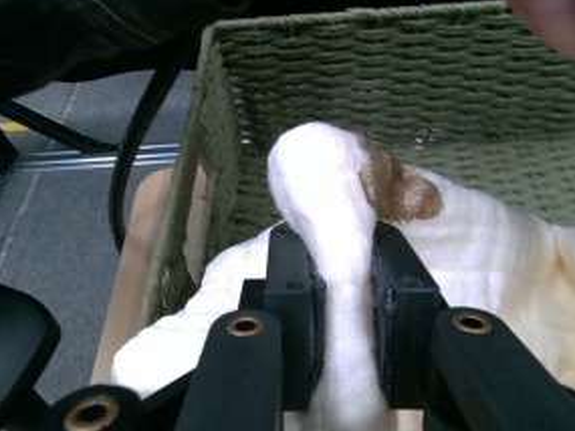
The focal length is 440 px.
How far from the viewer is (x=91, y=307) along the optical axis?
3.468 feet

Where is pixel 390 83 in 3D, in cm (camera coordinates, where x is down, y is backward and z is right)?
(-9.7, -32.2, 7.5)

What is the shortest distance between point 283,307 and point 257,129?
0.298 m

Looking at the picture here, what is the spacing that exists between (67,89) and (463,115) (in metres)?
1.579

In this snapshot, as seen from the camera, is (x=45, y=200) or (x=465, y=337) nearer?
(x=465, y=337)

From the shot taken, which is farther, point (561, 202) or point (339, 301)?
point (561, 202)

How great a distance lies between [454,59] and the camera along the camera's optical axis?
306 mm

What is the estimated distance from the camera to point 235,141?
34.3 cm

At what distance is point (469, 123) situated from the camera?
1.147ft

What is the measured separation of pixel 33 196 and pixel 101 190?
0.204 m

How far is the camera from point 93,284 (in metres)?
1.093

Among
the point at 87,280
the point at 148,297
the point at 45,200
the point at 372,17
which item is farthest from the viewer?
the point at 45,200

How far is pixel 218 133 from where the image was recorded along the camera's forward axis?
0.962 ft

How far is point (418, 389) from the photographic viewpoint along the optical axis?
0.079 m

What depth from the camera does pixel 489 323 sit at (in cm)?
6.8

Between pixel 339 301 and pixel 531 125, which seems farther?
pixel 531 125

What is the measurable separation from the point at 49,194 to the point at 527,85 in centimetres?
129.5

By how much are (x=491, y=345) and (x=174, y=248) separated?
153 mm

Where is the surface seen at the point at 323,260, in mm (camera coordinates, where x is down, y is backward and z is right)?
(9, -88, 7)

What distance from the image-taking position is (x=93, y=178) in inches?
51.43

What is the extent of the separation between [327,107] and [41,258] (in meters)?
1.075

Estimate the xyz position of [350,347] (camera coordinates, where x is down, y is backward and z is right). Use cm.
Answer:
(2.5, -8.2, 1.2)

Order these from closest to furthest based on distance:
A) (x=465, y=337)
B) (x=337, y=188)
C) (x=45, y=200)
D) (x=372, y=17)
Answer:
(x=465, y=337), (x=337, y=188), (x=372, y=17), (x=45, y=200)
